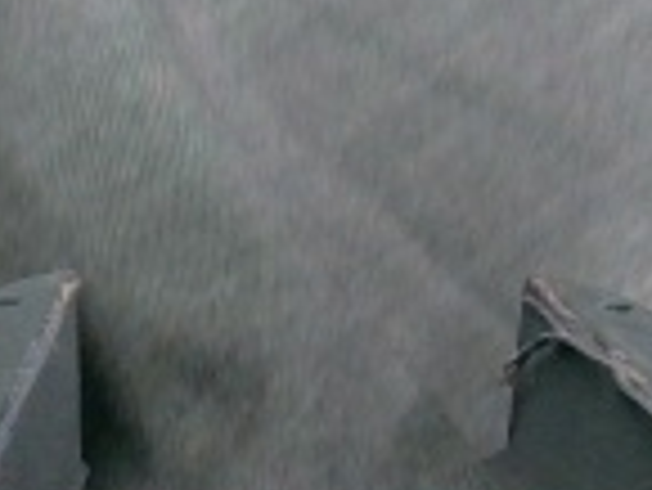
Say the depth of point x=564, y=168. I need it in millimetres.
The depth is 165 millimeters.

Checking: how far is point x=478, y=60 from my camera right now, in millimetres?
The depth is 174 millimeters.

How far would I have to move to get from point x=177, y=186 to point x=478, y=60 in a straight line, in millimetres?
roughly 68 millimeters

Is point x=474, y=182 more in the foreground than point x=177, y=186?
no

